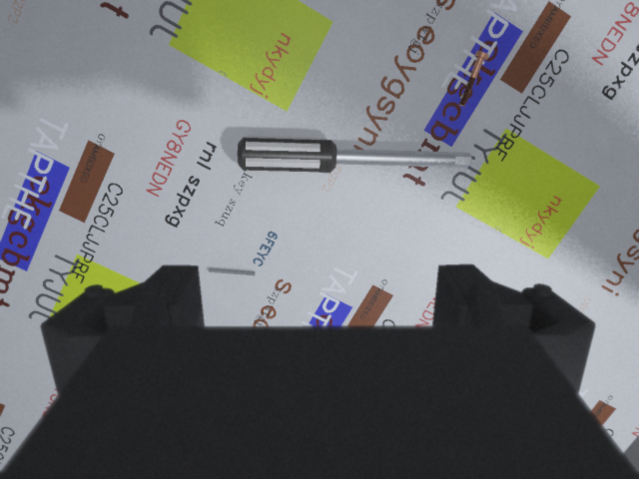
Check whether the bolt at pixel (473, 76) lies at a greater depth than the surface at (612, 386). Nope
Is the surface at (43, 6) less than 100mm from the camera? Nope
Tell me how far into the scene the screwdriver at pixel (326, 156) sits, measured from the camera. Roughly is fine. The camera's distance to the screwdriver at pixel (326, 156) comes out to 274mm.
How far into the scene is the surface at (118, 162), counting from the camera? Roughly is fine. The surface at (118, 162) sits 289mm from the camera.
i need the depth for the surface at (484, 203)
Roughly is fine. The surface at (484, 203) lies at roughly 308mm from the camera.
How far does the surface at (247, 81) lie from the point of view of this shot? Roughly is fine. The camera sees the surface at (247, 81) at a depth of 280mm.
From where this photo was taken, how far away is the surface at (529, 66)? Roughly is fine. By my estimate, the surface at (529, 66) is 285mm from the camera.
